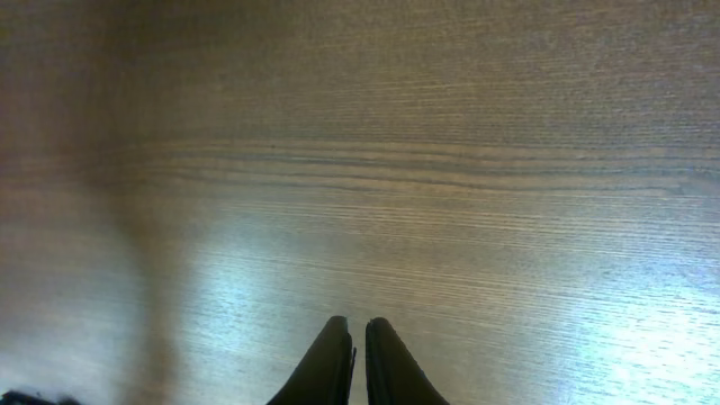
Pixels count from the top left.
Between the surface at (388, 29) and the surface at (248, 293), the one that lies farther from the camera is the surface at (248, 293).
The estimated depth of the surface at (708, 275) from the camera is 22 cm.
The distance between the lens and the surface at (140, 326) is 40 cm.
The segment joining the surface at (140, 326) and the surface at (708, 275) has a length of 50 cm.
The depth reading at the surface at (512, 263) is 25 cm.
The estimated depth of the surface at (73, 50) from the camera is 34 cm.
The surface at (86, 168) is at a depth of 37 cm.
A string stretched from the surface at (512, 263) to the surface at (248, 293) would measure 23 cm.
